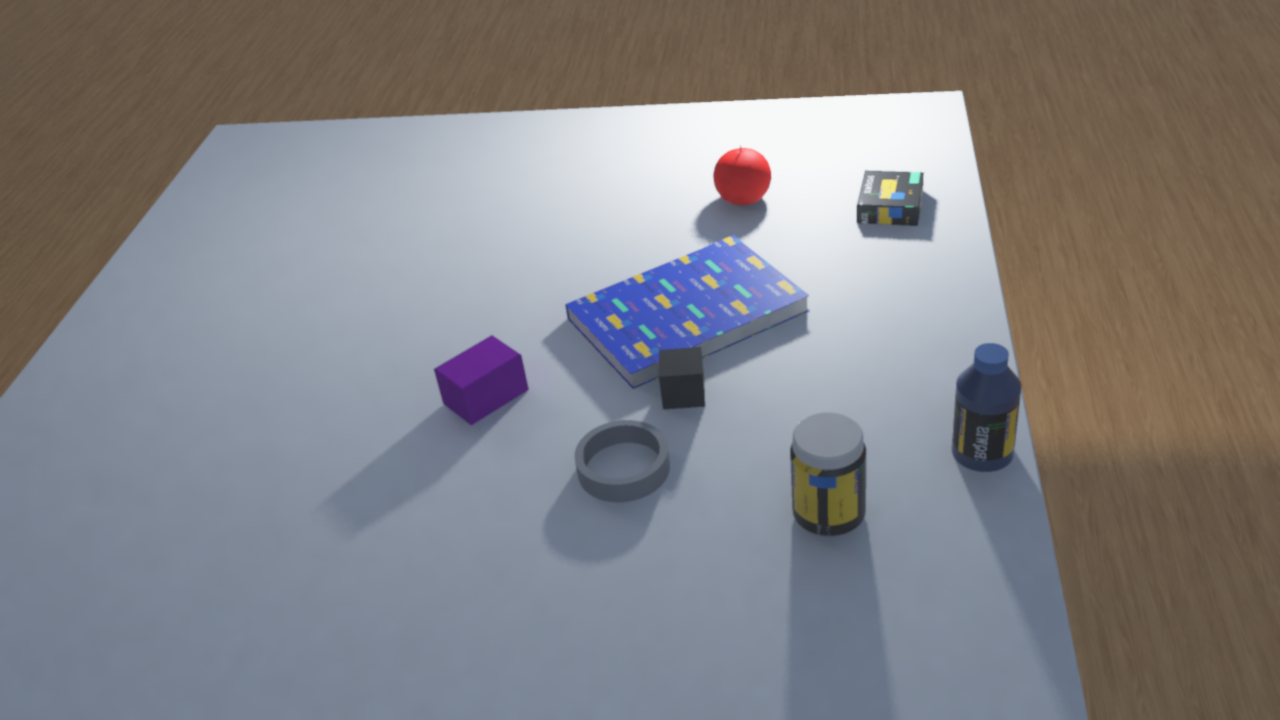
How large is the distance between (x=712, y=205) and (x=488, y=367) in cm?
44.2

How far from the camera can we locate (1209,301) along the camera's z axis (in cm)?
264.3

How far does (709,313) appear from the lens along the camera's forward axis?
1.353 m

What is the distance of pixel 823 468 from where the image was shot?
3.447 ft

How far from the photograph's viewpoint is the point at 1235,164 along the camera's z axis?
3.055 m

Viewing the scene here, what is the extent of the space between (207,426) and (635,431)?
47.8 cm

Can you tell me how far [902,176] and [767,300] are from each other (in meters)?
0.296

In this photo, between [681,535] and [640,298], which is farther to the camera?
[640,298]

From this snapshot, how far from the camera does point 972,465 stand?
1.148 m

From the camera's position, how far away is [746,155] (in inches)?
60.00

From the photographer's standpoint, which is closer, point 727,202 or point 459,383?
point 459,383

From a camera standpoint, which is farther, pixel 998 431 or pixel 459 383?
pixel 459 383

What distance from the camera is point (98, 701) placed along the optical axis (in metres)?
1.047

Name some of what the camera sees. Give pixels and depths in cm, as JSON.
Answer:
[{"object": "block", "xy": [481, 379], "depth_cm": 126.0}]

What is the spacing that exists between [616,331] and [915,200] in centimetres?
41.6

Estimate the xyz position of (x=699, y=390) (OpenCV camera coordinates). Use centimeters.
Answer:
(6.1, 3.1, 125.0)

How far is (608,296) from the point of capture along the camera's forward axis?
4.591 feet

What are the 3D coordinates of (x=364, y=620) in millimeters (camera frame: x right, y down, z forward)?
(-245, 232, 1087)
